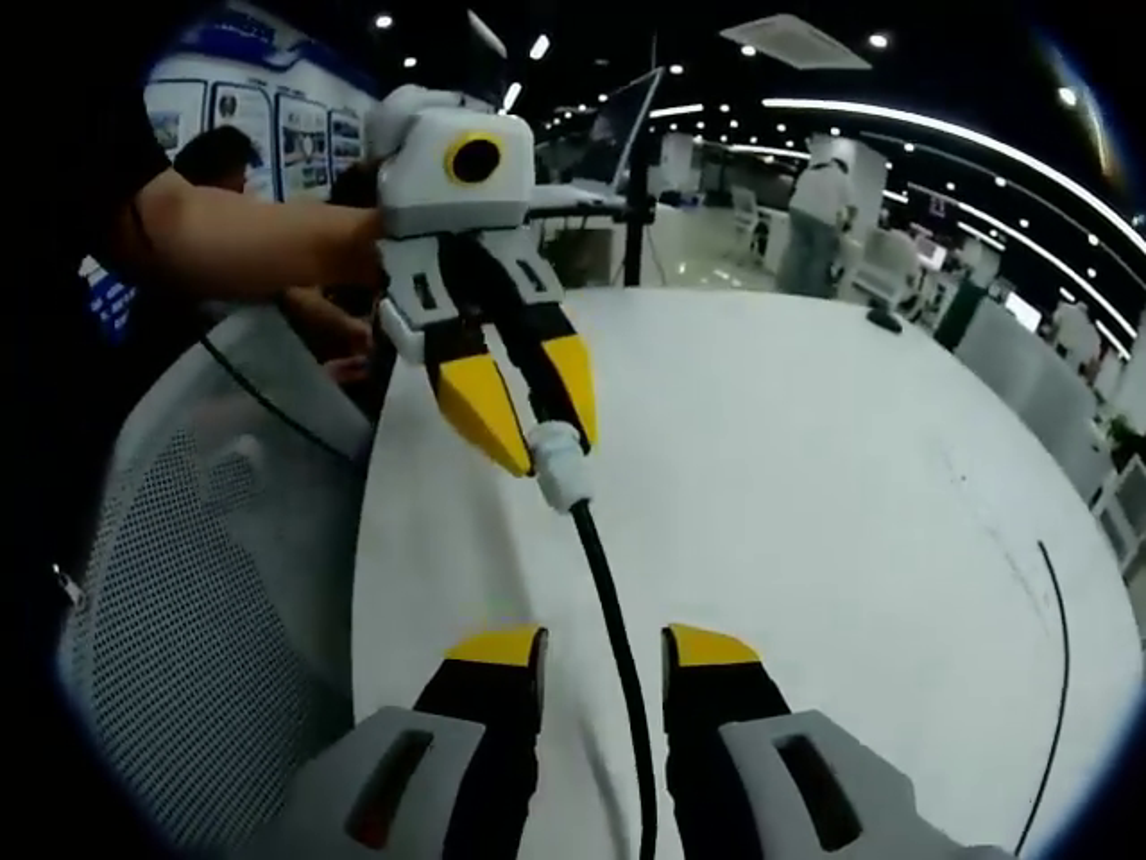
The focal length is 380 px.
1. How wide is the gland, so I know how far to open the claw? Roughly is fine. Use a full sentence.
The breadth of the gland is about 19 mm.
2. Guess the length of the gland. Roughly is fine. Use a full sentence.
Physically, the gland is about 31 mm in length.
